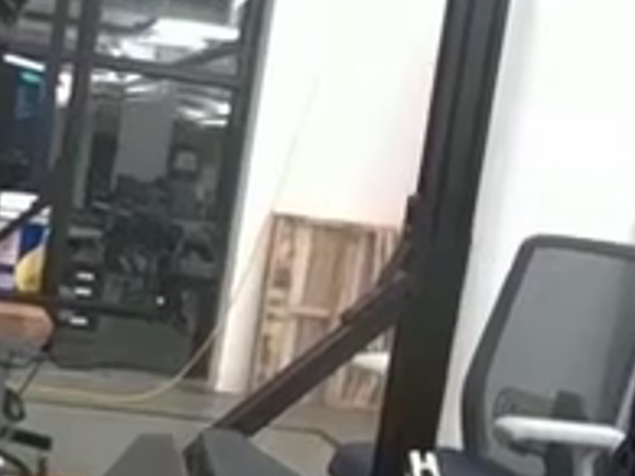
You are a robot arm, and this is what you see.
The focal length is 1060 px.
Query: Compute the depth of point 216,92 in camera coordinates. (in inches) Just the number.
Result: 169.9
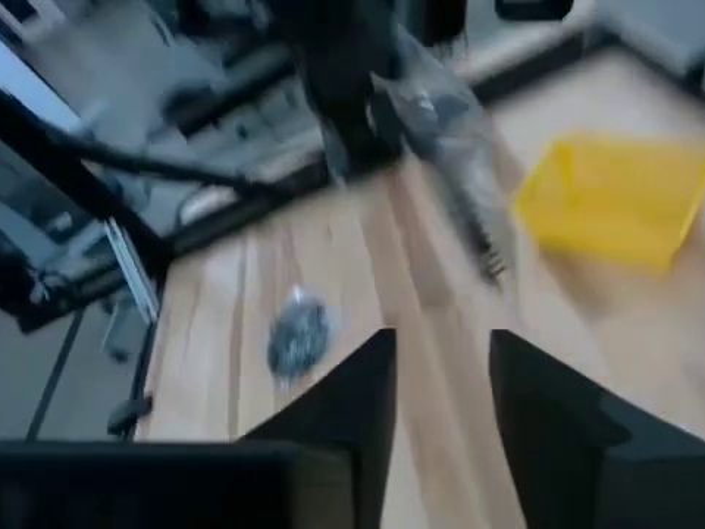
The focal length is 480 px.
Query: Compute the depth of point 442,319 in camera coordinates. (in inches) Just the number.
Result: 18.5
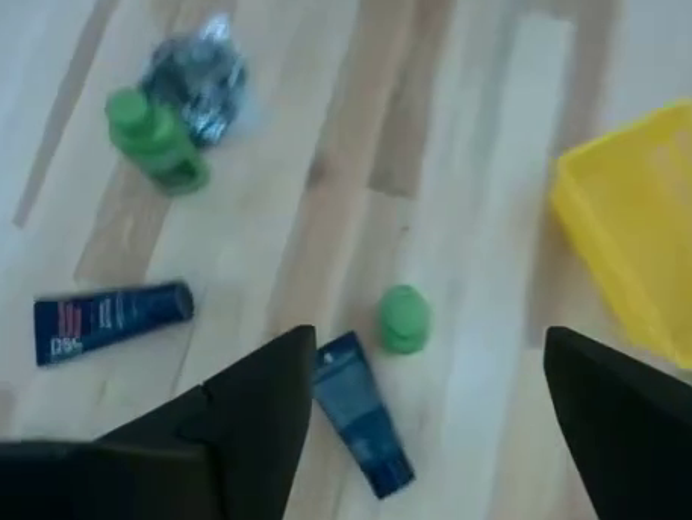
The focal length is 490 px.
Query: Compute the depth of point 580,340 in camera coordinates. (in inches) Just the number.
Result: 3.6
